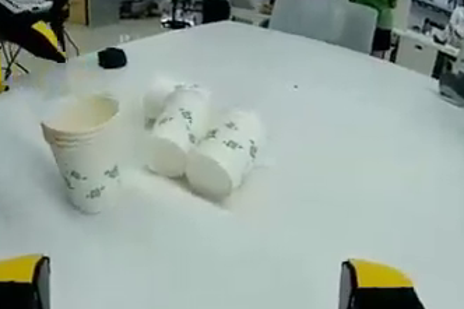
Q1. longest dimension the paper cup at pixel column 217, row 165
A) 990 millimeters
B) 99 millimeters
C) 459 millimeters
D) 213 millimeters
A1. B

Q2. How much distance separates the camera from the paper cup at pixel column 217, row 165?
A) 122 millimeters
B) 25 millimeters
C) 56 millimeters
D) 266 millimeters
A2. D

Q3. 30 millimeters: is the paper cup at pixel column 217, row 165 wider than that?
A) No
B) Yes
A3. B

